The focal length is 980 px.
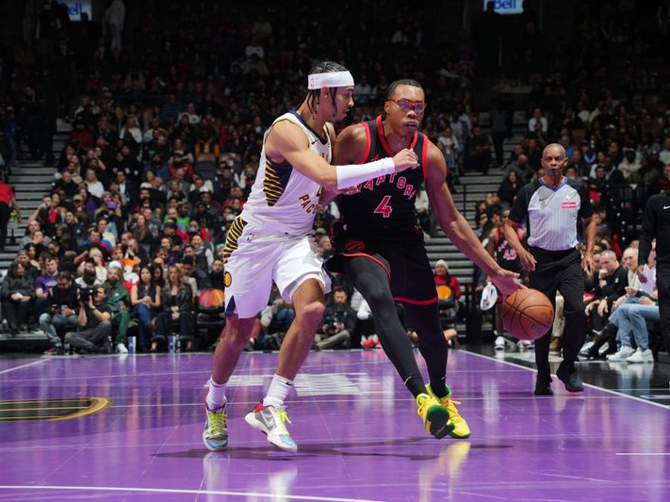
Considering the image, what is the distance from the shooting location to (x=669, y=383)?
27.9 ft

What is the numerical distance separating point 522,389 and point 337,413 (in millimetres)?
2179

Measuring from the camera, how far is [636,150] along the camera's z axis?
725 inches

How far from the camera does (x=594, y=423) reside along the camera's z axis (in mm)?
6117

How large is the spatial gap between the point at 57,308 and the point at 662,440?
11426 mm

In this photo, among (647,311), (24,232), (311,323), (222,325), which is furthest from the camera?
(24,232)

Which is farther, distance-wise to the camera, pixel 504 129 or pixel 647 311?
pixel 504 129

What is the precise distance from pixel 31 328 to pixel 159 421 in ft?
33.0

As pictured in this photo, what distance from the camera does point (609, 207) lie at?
1628 cm

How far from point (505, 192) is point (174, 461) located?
13.6 meters

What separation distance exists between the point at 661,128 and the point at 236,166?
833 centimetres

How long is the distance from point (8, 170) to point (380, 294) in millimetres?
17316

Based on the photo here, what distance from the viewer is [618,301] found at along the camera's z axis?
38.2 feet

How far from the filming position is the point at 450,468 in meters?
4.62

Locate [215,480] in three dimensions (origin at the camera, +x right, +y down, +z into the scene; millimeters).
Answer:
(-536, 1030, 4418)

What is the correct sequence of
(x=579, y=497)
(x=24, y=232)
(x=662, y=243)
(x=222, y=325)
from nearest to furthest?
(x=579, y=497), (x=662, y=243), (x=222, y=325), (x=24, y=232)

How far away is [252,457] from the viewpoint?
5.06 m

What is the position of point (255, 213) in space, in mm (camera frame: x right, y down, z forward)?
(-424, -202, 5281)

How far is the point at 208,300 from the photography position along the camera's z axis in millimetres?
15163

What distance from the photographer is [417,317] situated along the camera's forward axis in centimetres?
571

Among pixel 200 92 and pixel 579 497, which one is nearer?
pixel 579 497

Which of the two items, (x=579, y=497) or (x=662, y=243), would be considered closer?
(x=579, y=497)

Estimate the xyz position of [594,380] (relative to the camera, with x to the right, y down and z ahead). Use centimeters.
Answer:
(235, 118, 891)
